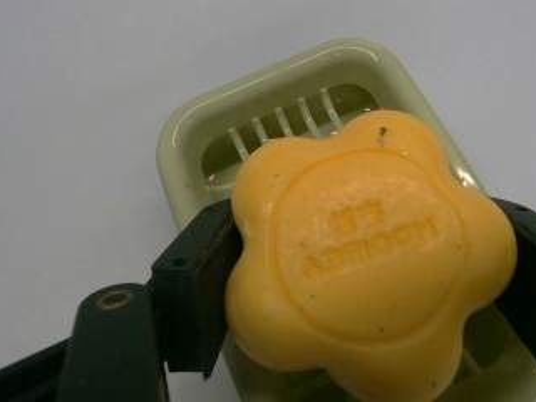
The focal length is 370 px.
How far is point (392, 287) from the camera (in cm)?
6.5
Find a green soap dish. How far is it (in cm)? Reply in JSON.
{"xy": [300, 97], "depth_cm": 12.7}
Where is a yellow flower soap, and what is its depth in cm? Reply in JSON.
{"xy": [379, 255], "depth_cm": 6.6}
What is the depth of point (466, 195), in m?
0.074
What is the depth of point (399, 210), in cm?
6.7
